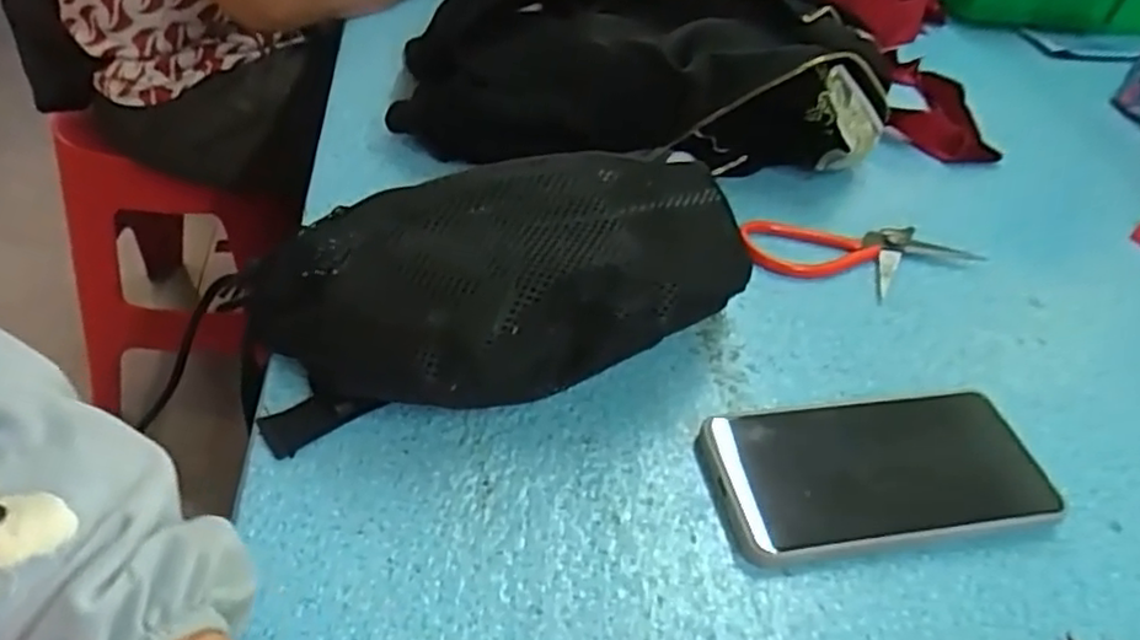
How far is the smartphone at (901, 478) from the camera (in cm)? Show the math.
Edge pixels: (711, 495), (1035, 459)
Real span parallel to the image plane ≈ 16.0 cm
Span in pixels = √((1035 − 711)² + (495 − 459)²) = 326 px
Focal length ≈ 780 px
Distance from the camera = focal length × real span / span in pixels = 780 × 16.0 / 326 = 38.3 cm
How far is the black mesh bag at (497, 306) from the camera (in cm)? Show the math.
Edge pixels: (247, 342), (737, 230)
Real span parallel to the image plane ≈ 25.6 cm
Span in pixels = √((737 − 247)² + (342 − 230)²) = 503 px
Distance from the camera = focal length × real span / span in pixels = 780 × 25.6 / 503 = 39.7 cm
